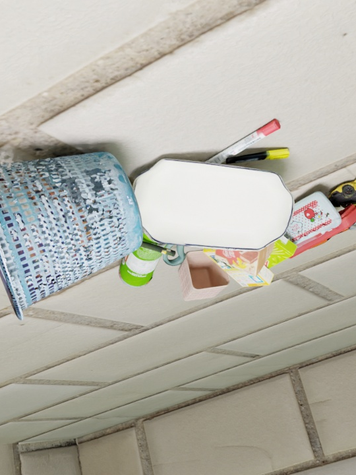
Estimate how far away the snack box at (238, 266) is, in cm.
129.4
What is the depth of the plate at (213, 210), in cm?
99.2
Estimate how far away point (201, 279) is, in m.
1.326
